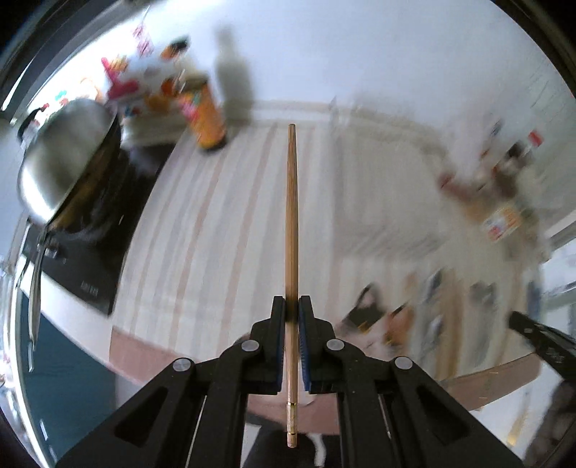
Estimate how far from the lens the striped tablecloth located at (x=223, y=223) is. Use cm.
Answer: 34.7 centimeters.
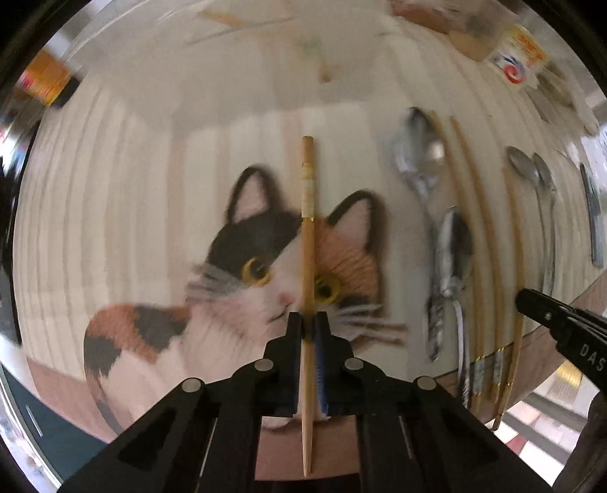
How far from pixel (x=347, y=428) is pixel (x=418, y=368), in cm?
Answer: 6.2 centimeters.
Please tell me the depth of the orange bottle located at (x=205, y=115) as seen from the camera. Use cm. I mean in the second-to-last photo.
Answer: 31.7 centimeters.
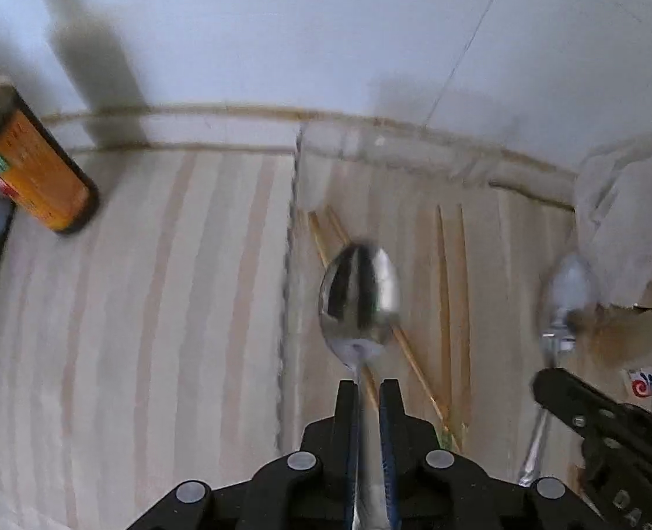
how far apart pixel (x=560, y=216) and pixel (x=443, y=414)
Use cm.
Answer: 25.3 centimeters.
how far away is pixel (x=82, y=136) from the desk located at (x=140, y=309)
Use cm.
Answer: 20.6 centimeters.
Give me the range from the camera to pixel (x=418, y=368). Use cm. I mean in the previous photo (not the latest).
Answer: 12.4 centimeters.
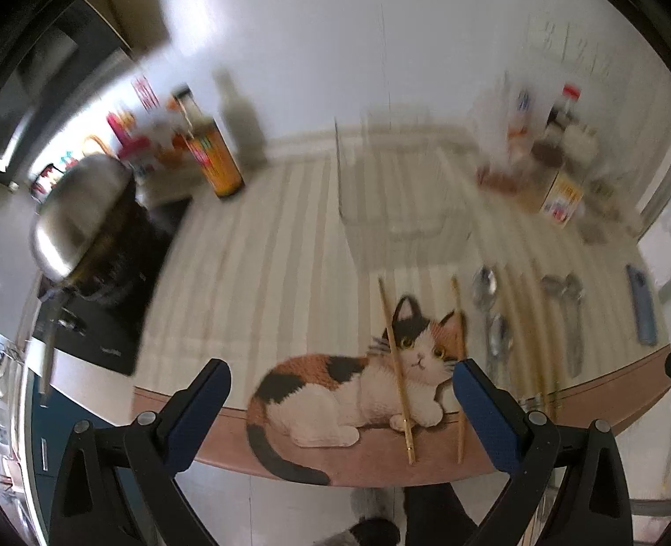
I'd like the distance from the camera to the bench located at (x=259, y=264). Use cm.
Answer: 39.4 centimeters.
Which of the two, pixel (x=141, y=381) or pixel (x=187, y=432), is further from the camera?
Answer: Pixel (x=141, y=381).
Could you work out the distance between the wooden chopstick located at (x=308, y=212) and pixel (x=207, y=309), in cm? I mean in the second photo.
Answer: 8.3 centimeters.
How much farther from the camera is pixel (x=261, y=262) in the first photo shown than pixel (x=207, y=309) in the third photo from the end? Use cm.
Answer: 19.4 centimeters.
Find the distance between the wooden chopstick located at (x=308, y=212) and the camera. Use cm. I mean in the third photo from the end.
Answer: 13.3 centimeters.
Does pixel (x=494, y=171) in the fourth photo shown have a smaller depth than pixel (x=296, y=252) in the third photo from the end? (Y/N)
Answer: N.
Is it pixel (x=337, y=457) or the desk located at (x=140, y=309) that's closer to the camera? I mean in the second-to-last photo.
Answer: Pixel (x=337, y=457).
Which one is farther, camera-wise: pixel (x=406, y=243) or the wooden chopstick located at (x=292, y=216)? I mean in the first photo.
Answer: Pixel (x=406, y=243).
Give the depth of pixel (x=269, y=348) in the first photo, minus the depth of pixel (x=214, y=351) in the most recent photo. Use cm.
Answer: -24.9 centimeters.
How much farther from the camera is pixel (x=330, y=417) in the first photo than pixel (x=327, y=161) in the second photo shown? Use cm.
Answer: 10.0 centimeters.
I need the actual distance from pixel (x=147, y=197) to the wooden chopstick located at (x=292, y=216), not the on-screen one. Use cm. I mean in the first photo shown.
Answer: 38.3 centimeters.
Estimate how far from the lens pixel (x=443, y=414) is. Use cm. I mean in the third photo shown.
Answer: 26.5 centimeters.
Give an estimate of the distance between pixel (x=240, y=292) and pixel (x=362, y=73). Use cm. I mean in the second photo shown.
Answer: 18.4 centimeters.
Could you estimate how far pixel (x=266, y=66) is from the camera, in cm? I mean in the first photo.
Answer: 30.7 centimeters.
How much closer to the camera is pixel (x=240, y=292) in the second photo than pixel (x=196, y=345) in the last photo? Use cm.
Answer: 20.8 centimeters.
